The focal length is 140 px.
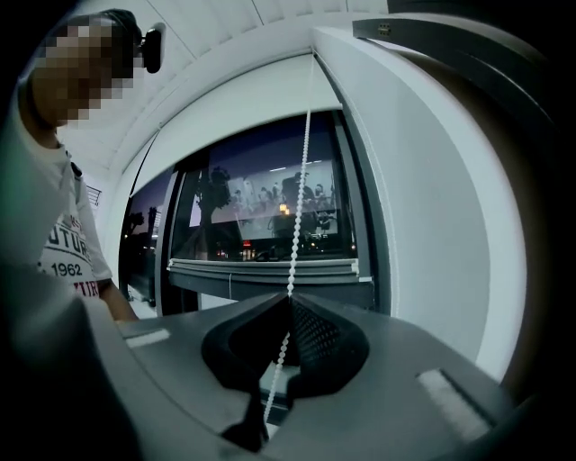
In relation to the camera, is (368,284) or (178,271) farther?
(178,271)

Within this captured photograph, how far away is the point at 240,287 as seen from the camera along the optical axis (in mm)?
401

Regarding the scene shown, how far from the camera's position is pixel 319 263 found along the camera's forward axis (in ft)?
1.174

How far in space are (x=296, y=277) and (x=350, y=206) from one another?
0.249m

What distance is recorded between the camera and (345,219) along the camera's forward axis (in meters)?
0.377

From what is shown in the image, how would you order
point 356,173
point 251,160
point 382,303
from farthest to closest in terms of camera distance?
point 251,160, point 356,173, point 382,303

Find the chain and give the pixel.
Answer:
(301, 182)

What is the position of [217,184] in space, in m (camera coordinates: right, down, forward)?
(-0.328, -0.195, 0.547)

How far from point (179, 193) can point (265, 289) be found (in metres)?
0.648

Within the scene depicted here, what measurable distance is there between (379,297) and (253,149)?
69.2 centimetres

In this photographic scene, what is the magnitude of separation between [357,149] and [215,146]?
696 mm

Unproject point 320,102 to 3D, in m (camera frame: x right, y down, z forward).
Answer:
(0.119, -0.502, 0.421)

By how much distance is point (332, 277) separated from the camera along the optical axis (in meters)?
0.335

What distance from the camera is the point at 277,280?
0.368m

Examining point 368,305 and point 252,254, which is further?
point 252,254

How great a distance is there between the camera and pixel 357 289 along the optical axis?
0.320 metres

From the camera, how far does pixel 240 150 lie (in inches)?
21.90

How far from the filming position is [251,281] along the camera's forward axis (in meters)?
0.387
